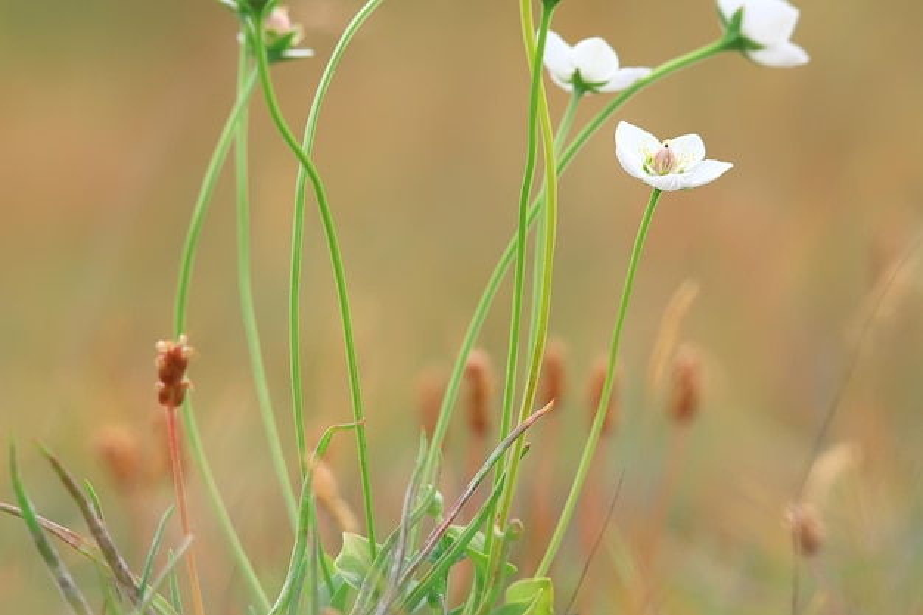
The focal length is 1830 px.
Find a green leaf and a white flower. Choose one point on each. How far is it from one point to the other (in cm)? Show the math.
Green leaf: at (476, 552), depth ≈ 38.6 cm
White flower: at (665, 160), depth ≈ 39.5 cm
Gap in the image plane ≈ 9.3 cm
Depth gap = 39.5 - 38.6 = 0.9 cm
Distance = √(gap in the image plane² + depth gap²) = √(9.3² + 0.9²) = 9.3 cm
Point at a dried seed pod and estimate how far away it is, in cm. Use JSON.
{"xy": [478, 391], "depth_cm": 45.9}
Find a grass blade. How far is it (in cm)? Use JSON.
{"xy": [98, 533], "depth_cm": 34.8}
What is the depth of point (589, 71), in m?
0.420
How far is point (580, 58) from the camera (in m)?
0.420
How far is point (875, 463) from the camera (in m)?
0.608
